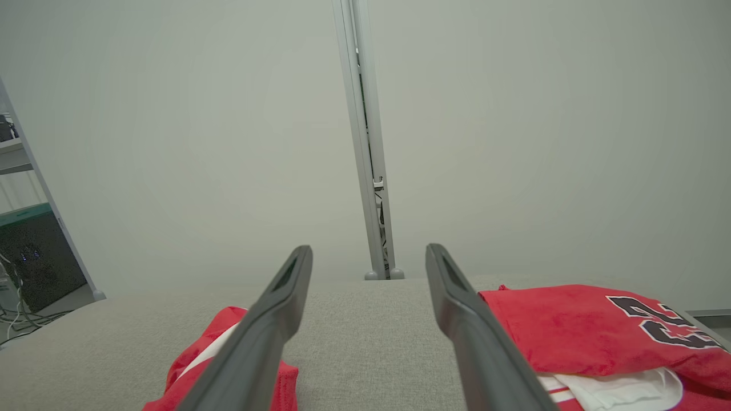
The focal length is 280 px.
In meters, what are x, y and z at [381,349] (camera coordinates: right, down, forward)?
(0.018, 0.135, 0.313)

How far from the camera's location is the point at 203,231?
80.7cm

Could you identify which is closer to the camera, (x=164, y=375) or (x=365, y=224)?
(x=164, y=375)

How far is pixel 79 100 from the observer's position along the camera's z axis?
2.362 ft

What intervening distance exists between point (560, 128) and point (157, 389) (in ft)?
2.699

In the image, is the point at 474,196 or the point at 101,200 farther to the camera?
the point at 101,200

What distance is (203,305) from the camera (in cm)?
47.6

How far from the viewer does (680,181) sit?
602 mm

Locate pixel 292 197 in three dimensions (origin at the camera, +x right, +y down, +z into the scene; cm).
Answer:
(-19.1, -8.3, 74.0)

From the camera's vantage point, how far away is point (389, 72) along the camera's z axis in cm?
62.3

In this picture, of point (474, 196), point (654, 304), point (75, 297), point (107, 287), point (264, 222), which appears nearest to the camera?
point (654, 304)

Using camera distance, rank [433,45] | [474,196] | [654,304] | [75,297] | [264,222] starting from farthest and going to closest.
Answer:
[75,297]
[264,222]
[474,196]
[433,45]
[654,304]

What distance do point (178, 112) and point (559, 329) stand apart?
88.1 cm

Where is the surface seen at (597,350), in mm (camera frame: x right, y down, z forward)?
(208, 109, 245)

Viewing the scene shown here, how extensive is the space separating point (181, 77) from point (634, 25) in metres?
0.994

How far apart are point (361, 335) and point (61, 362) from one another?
0.419m

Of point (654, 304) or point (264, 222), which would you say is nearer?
point (654, 304)

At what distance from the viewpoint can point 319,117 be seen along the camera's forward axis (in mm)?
667

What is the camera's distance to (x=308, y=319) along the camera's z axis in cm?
38.8

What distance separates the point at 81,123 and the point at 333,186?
0.720m

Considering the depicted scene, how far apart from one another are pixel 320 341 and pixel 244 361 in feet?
0.980

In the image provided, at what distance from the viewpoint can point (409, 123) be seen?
653mm

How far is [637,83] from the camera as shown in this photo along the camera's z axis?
1.823 feet
